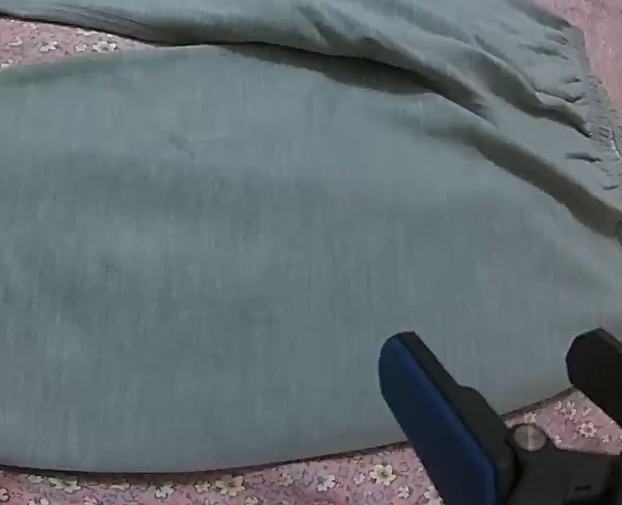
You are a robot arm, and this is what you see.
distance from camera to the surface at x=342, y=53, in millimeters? Approximately 239 mm.
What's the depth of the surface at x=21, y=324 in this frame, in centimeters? Roughly 15 cm from the viewpoint.
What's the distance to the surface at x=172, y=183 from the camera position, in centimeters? Close to 19 cm.
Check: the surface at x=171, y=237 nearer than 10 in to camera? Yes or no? Yes.
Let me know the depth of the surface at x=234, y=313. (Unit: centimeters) Close to 18 cm.
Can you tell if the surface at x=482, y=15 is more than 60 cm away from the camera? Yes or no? No.
